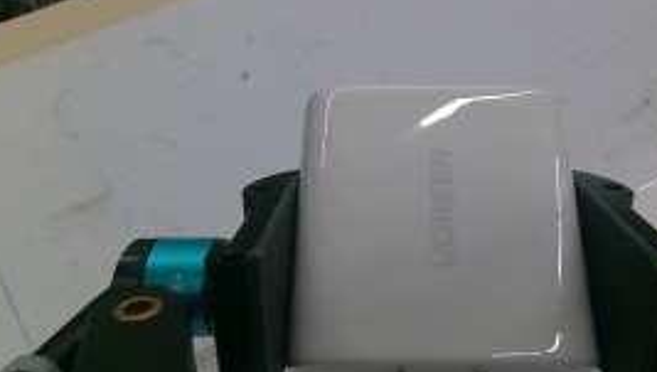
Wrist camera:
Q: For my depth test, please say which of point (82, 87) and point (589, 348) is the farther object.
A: Point (82, 87)
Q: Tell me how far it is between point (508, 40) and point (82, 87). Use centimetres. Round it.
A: Approximately 24 cm
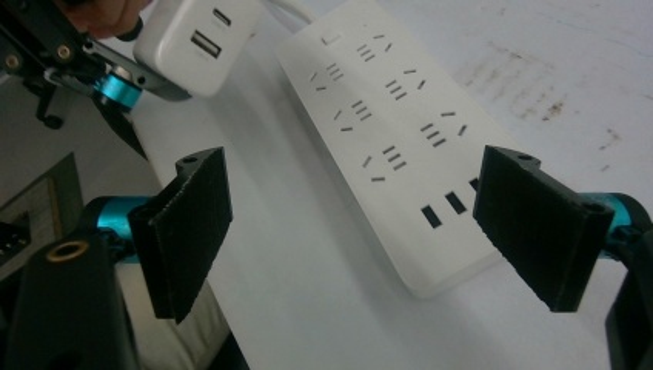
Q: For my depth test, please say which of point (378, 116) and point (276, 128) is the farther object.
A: Point (276, 128)
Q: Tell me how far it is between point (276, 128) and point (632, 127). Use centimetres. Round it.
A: Approximately 23 cm
